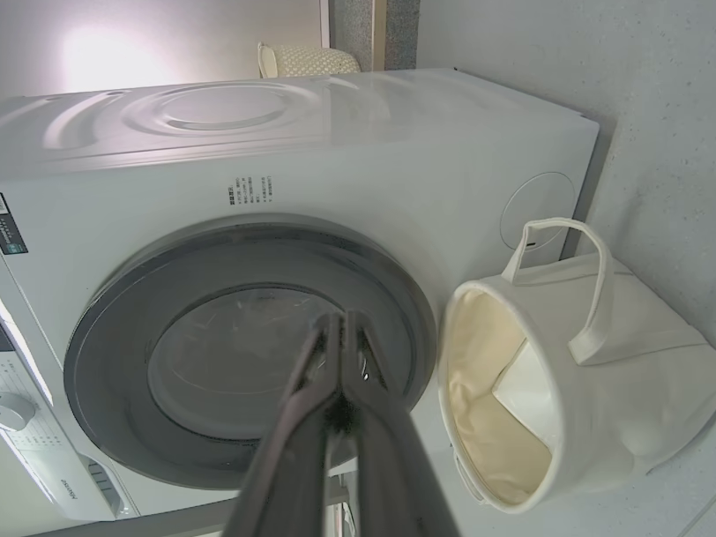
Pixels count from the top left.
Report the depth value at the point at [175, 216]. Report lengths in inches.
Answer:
The point at [175, 216] sits about 17.9 inches away.
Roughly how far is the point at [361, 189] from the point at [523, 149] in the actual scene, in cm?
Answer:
About 19.6 centimetres, straight-line.
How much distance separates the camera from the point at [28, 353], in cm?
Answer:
Maybe 49.5 centimetres.
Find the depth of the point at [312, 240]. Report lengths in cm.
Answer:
Its depth is about 46.2 centimetres.
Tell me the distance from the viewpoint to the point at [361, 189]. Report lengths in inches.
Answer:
Depth: 19.1 inches.
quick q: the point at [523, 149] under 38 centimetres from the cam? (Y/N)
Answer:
N
